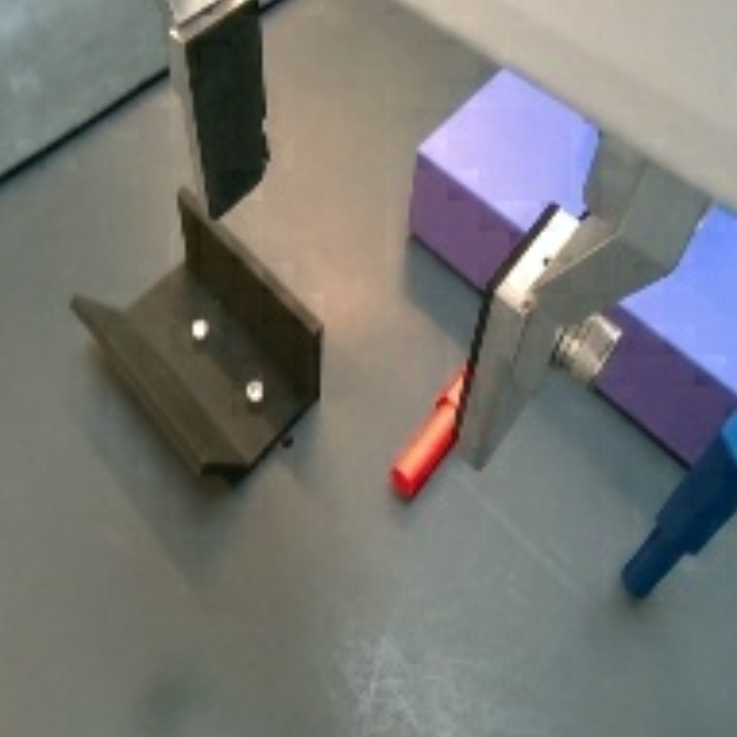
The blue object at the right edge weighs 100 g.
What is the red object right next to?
the right gripper finger

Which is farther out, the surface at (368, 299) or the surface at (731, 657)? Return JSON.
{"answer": "surface at (368, 299)"}

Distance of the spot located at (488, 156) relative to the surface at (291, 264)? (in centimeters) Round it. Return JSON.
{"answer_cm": 14}

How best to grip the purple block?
squeeze two opposite long sides

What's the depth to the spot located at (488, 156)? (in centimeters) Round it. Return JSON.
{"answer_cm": 39}

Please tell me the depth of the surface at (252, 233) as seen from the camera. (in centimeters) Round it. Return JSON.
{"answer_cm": 42}

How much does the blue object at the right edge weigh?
100 g

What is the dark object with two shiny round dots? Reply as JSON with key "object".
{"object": "angled bracket or holder"}

